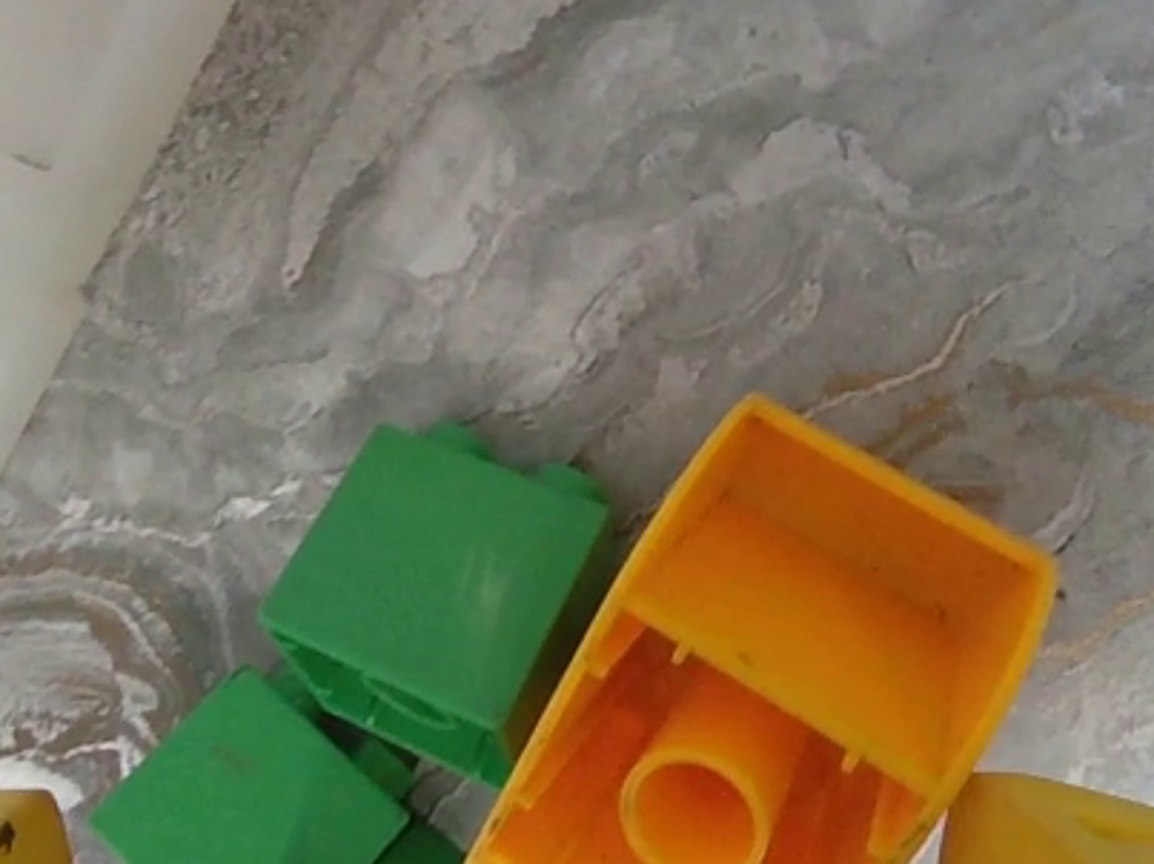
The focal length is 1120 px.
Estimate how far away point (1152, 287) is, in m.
0.112
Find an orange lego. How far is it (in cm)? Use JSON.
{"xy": [794, 673], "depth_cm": 9.3}
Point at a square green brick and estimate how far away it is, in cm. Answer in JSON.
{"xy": [430, 605], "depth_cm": 12.3}
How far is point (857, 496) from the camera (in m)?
0.102
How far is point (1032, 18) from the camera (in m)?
0.112
